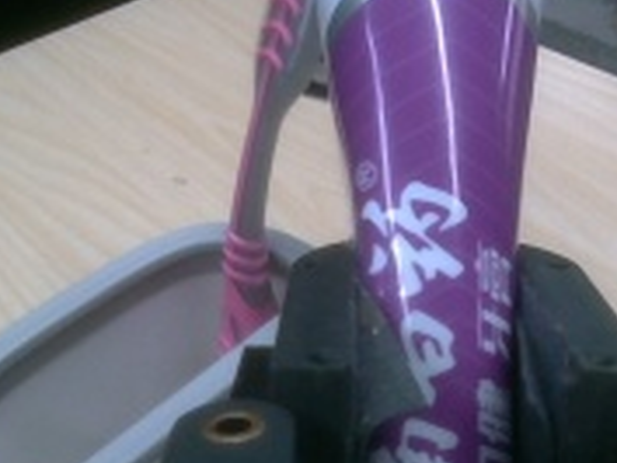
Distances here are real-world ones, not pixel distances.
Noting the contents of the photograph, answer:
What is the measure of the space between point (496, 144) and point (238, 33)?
0.394 m

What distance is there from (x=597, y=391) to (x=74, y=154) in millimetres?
344

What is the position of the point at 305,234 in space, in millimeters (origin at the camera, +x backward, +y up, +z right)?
(-320, -2, -1)

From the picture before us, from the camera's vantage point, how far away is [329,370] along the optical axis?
2.76 inches

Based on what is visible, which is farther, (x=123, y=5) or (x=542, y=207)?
(x=123, y=5)

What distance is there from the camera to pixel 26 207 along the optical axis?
352mm

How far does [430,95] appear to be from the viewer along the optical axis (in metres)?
0.083

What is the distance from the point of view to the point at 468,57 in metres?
0.084

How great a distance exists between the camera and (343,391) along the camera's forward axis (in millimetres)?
70

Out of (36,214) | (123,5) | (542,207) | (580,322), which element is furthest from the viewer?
(123,5)

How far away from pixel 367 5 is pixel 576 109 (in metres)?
0.311

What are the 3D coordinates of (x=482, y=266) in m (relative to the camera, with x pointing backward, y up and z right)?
(-0.083, -0.004, 0.019)

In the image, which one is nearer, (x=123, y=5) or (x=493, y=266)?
(x=493, y=266)

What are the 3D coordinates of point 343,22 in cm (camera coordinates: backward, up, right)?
(-8.8, 2.4, 0.4)

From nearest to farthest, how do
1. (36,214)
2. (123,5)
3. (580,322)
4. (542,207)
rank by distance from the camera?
1. (580,322)
2. (542,207)
3. (36,214)
4. (123,5)

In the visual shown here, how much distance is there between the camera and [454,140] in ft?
0.272

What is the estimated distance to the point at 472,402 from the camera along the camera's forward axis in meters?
0.080

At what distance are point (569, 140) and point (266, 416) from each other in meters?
0.313

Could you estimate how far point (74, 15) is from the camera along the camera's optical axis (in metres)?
0.533

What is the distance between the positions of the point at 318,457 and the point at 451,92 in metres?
0.041

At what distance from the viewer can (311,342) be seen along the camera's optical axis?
74 millimetres

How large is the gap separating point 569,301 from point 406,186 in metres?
0.022
